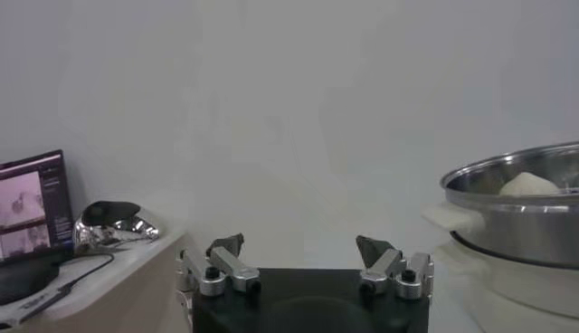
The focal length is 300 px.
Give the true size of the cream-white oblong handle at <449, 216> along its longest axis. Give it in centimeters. about 7.6 centimeters
